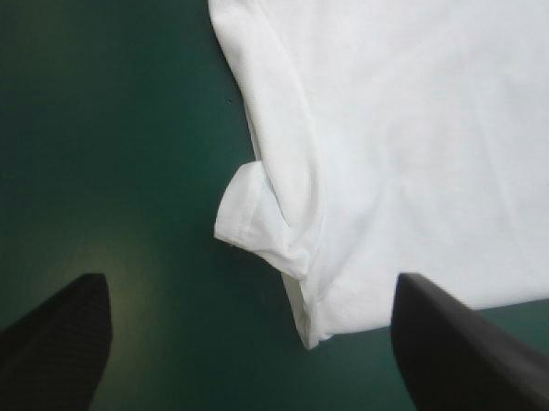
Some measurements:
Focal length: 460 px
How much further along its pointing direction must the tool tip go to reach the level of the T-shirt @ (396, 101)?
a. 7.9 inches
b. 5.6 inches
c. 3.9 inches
a
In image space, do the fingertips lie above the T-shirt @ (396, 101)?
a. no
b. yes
a
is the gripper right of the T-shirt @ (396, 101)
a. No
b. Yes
a
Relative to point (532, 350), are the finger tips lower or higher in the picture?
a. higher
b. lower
a
